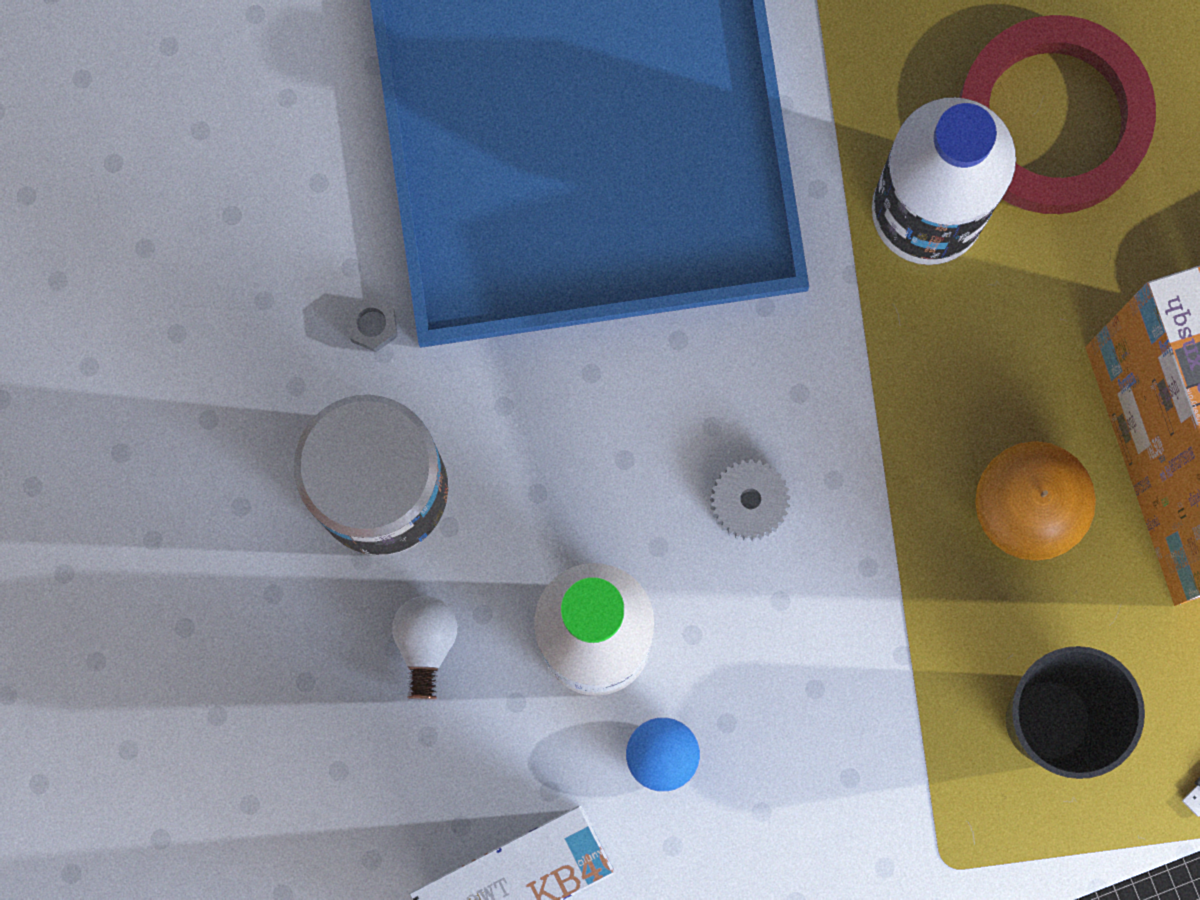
- Compared to the bottle seen at 594,628, how much farther from the lens is the nut seen at 367,308?
a: 0.24 m
b: 0.47 m
c: 0.93 m
d: 1.83 m
- a: 0.24 m
- Measure the can seen at 371,474 to the surface at 839,411, straight line.
a: 0.75 m
b: 0.28 m
c: 0.46 m
- b: 0.28 m
- How far is the can seen at 371,474 from me, looking through this camera?
a: 1.58 m
b: 2.67 m
- a: 1.58 m
- What depth does the camera see the surface at 922,729 at?
a: 3.38 m
b: 6.83 m
c: 1.67 m
d: 0.83 m
- c: 1.67 m
- Along the viewing direction, how far away is the surface at 710,243?
a: 3.29 m
b: 6.36 m
c: 1.70 m
d: 0.88 m
- c: 1.70 m
- Distance of the surface at 753,223 from the lens?
a: 1.71 m
b: 6.98 m
c: 3.45 m
- a: 1.71 m
